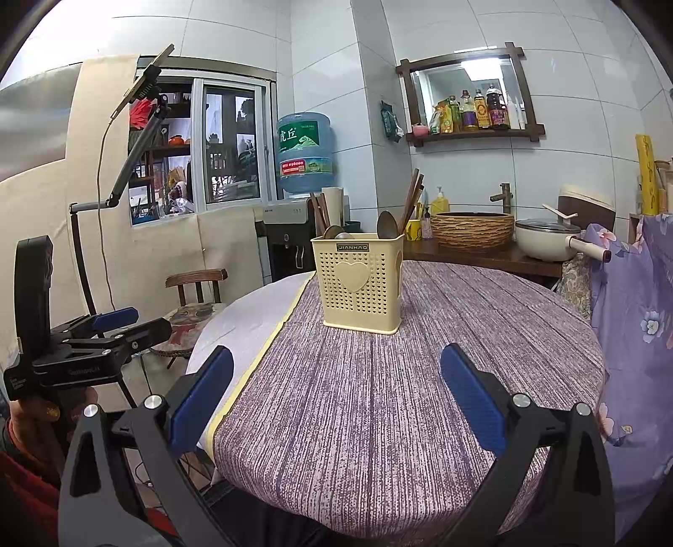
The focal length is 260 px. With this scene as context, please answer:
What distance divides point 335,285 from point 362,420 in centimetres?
23.2

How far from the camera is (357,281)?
0.401 metres

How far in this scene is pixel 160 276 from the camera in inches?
34.65

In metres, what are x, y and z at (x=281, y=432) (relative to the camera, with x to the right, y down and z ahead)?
(-0.055, 0.162, 0.222)

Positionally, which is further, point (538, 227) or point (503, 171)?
point (503, 171)

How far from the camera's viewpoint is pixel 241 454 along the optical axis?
0.189 m

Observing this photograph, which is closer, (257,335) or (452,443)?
(452,443)

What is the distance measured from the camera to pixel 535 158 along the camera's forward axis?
2.914 feet

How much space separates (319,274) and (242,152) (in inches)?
43.33

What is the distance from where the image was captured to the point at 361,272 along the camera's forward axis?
15.49 inches

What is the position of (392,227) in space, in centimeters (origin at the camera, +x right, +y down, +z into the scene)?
(8.8, -7.0, 39.3)

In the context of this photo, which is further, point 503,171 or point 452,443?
point 503,171

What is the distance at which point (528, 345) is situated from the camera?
0.300 meters

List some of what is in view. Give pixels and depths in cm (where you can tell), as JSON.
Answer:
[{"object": "window", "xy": [227, 147]}, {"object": "wall mirror", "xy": [467, 88]}, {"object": "tablecloth", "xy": [400, 379], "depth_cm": 29.2}]

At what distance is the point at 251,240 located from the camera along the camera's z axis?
1.219 meters

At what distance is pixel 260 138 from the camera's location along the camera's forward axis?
119.4 centimetres

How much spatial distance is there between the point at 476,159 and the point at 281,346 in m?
1.283

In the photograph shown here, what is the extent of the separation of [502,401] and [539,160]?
1369 mm
